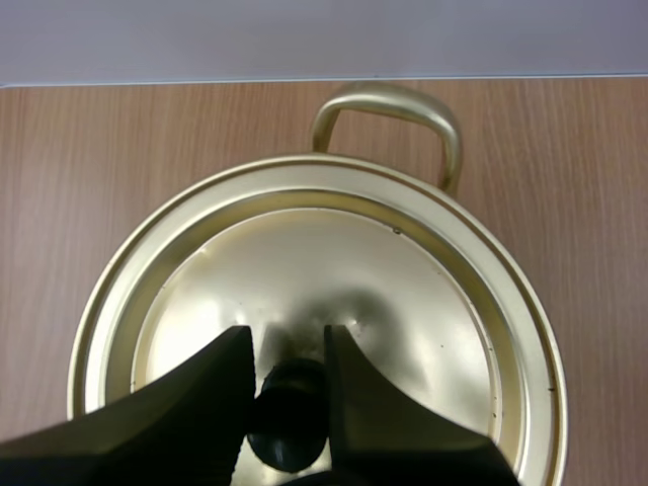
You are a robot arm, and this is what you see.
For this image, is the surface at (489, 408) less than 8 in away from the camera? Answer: yes
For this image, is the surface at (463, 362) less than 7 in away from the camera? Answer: yes
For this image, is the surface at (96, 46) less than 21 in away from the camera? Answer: yes
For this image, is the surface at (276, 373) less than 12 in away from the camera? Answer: yes
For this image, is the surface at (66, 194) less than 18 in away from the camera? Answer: yes
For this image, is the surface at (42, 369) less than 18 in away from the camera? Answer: yes
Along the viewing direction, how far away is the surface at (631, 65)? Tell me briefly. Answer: The surface at (631, 65) sits about 7.5 in away.
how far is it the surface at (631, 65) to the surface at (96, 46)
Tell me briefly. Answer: My estimate is 11.0 in.
